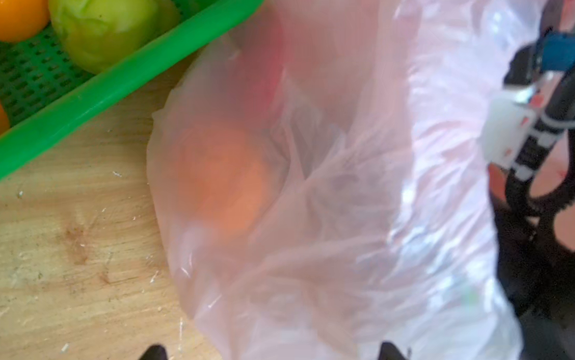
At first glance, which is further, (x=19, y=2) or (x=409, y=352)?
(x=19, y=2)

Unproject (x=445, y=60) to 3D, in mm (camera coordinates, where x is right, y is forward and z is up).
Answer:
(52, 117, 37)

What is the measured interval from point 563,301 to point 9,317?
294 millimetres

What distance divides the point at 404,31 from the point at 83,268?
24.0cm

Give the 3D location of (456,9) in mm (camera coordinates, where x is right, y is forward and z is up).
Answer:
(56, 118, 54)

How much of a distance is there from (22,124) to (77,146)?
0.10 m

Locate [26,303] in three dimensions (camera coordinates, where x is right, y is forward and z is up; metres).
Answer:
(-0.170, 0.222, -0.074)

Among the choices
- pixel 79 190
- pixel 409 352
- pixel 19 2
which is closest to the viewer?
pixel 409 352

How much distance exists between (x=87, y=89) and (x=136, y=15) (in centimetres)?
7.5

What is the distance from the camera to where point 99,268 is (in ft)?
0.79

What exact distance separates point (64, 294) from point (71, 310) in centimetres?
1.1

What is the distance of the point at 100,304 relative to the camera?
239mm

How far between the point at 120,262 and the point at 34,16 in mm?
159

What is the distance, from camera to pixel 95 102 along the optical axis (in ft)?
0.53

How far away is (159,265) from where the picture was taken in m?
0.26

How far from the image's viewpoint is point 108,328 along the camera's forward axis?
23.9cm

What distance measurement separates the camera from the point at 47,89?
9.19 inches

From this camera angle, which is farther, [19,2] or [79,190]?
[79,190]

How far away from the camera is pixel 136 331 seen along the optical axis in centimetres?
24.6

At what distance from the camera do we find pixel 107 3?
20.2 cm

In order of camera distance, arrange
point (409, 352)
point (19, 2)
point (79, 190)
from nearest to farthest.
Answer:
point (409, 352), point (19, 2), point (79, 190)

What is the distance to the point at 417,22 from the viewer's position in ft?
0.38
